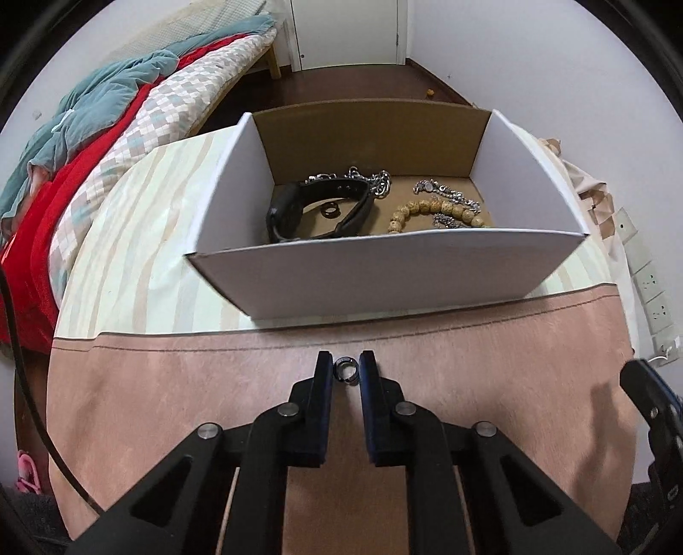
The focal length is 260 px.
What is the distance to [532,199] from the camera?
12.1 centimetres

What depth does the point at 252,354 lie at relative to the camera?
0.462 ft

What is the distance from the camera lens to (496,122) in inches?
5.28

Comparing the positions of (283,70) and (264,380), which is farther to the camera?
(283,70)

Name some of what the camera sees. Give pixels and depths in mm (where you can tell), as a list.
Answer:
- open white cardboard box [384, 273]: 106 mm
- pink cloth [213, 384]: 133 mm
- wooden bead bracelet [431, 208]
- dark ring [329, 211]
- black watch [290, 209]: 151 mm
- small silver ring [345, 370]

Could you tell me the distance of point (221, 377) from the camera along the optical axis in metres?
0.14

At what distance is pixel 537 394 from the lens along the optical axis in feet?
0.39

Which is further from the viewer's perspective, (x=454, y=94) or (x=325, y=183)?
(x=454, y=94)

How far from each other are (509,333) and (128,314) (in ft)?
0.89

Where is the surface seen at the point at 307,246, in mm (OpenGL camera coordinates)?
(-12, 15, -86)

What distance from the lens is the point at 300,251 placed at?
88mm

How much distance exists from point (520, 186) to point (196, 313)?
22.8 cm

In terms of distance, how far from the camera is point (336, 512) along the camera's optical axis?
0.326 ft

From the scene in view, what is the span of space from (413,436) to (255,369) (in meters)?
0.10

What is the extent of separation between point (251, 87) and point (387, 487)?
2219 millimetres

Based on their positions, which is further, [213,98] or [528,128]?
[528,128]

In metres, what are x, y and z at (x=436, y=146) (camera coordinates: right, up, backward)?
(0.071, 0.110, -0.170)

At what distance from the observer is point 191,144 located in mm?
257
